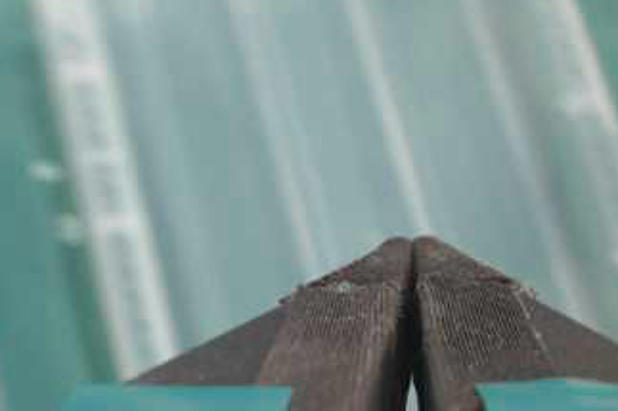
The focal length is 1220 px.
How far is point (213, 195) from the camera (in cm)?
45.5
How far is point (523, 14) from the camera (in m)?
0.48
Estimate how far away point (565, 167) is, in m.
0.46
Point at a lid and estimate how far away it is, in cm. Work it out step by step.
Position in the image: (335, 94)
Opposite edges: (78, 204), (603, 77)
Size in pixels = √((603 - 78)² + (204 - 77)²) = 540 px
Real size ≈ 20.2 cm
Distance from the camera = focal length × real size / size in pixels = 1220 × 20.2 / 540 = 45.6 cm
